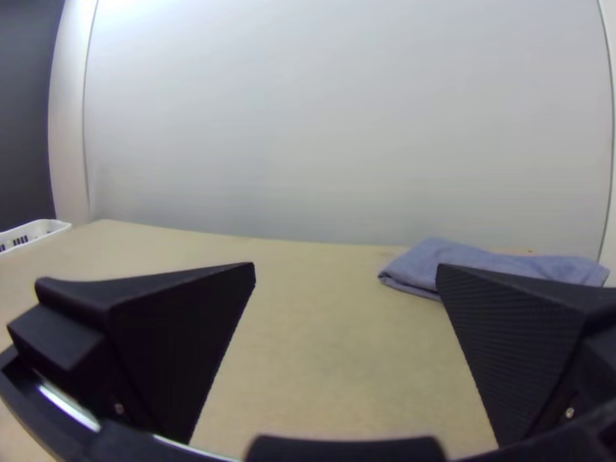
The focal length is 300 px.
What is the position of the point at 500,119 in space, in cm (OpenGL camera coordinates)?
(42.4, 24.1, -51.4)

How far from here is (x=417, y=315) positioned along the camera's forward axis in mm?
334

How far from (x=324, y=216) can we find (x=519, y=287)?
660 mm

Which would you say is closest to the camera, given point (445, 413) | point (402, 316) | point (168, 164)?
point (445, 413)

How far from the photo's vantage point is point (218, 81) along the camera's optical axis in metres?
0.700

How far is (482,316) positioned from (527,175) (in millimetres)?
660

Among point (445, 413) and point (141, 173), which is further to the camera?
point (141, 173)

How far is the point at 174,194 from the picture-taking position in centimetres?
85.2

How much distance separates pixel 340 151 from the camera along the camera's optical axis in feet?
2.145

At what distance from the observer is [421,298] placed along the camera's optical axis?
37.0cm

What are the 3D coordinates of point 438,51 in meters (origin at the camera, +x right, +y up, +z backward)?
(0.280, 0.393, -0.512)

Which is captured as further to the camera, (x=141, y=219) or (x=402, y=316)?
(x=141, y=219)

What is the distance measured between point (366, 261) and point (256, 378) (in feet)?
0.996

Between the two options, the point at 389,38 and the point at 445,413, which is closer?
the point at 445,413

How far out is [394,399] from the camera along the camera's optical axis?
0.708 feet

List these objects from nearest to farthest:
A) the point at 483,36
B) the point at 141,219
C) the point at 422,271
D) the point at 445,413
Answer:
the point at 445,413 → the point at 422,271 → the point at 483,36 → the point at 141,219

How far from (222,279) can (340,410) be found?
192 mm

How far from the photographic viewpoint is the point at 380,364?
26.2 cm

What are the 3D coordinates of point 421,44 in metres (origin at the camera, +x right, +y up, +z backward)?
(0.242, 0.412, -0.518)

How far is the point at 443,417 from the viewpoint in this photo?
0.185 metres

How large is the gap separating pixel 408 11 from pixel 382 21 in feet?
0.221

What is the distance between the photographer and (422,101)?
56.2cm

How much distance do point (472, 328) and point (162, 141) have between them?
953 millimetres
